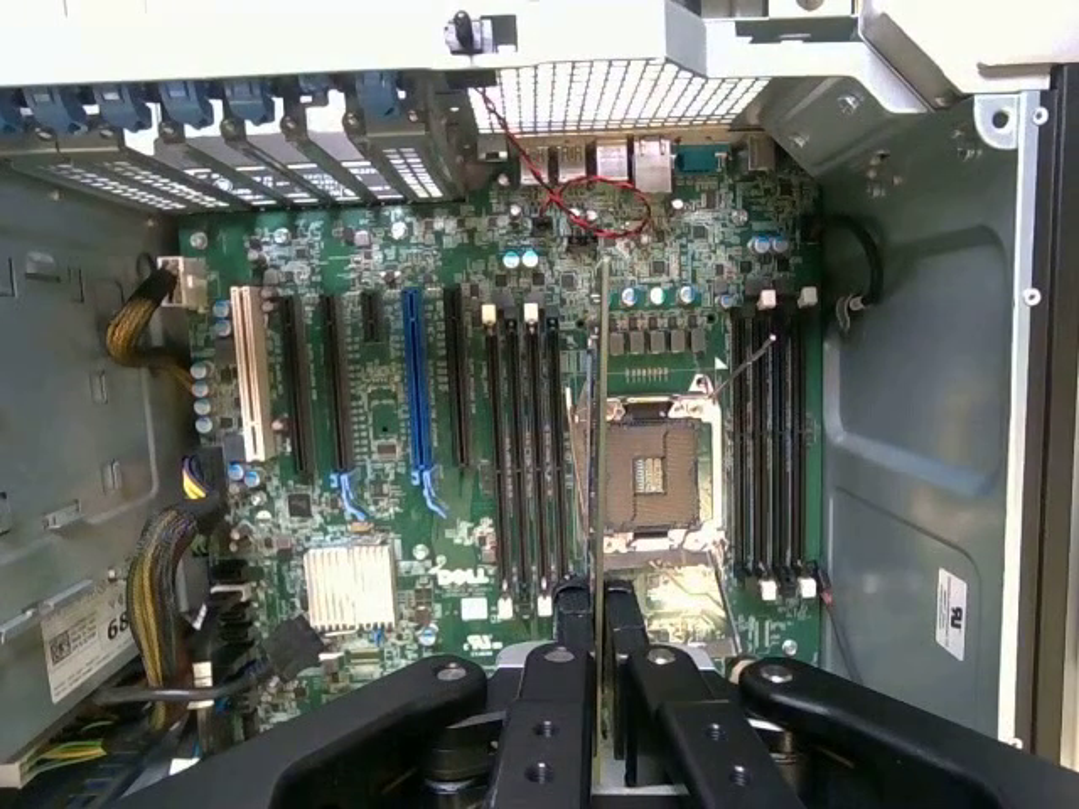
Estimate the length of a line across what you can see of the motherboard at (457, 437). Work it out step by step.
Physical size ≈ 31.0 cm
Opposite edges: (222, 466), (820, 395)
Apparent size = √((820 − 222)² + (466 − 395)²) = 602 px
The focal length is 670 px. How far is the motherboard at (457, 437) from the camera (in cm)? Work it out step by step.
Depth = focal length × physical size / apparent size = 670 × 31.0 / 602 = 34.5 cm
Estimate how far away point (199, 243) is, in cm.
32.9
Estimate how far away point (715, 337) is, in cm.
33.8
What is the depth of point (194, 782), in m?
0.07
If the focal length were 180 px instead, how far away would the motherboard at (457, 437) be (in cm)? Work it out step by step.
Depth = focal length × physical size / apparent size = 180 × 31.0 / 602 = 9.3 cm
